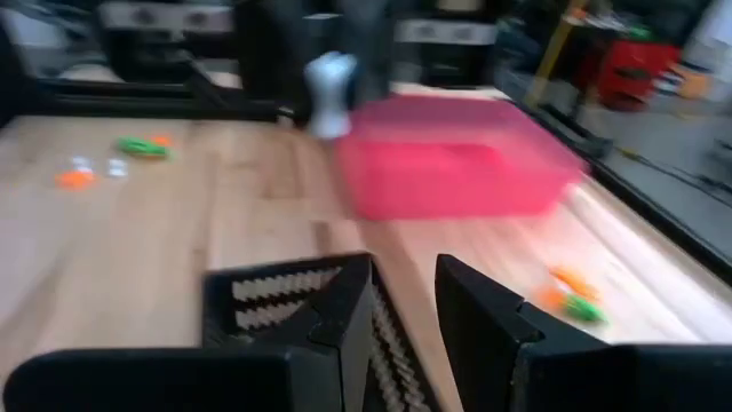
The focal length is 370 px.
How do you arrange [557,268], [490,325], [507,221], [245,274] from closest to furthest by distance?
[490,325], [245,274], [557,268], [507,221]

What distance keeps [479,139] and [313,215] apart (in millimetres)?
302

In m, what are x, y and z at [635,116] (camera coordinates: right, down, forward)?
(2.546, -0.871, 3.572)

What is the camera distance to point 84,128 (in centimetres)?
43.0

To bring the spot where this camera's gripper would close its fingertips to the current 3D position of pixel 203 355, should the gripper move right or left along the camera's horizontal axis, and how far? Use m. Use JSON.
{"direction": "left", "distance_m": 0.027}

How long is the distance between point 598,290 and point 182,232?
382 millimetres

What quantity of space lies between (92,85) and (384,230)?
17.11 inches

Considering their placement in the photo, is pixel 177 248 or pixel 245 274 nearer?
pixel 245 274

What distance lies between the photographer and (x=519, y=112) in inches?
19.64

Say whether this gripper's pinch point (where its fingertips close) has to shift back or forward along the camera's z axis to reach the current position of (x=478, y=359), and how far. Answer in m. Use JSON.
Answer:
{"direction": "back", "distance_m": 0.036}

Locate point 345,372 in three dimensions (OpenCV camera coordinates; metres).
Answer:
(-0.005, 0.028, 0.063)

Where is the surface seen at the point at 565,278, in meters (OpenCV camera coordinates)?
(0.180, 0.068, 0.346)

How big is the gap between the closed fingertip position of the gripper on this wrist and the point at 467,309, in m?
0.033

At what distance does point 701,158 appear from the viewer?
2956 millimetres

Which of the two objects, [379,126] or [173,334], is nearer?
[173,334]

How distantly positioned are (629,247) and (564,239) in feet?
0.252

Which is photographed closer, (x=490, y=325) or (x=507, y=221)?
(x=490, y=325)

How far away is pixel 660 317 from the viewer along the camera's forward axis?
1.074ft

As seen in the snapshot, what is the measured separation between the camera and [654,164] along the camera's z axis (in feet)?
8.947

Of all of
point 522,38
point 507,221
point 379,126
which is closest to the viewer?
point 507,221

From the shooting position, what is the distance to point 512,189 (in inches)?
15.36

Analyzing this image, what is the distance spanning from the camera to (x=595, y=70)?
287.2 centimetres

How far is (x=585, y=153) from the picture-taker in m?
0.545

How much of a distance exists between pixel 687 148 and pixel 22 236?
4091 millimetres

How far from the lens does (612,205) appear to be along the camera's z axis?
474 mm

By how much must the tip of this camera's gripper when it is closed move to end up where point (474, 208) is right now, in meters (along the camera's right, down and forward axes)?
(0.098, -0.015, 0.288)

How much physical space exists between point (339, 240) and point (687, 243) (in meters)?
0.394
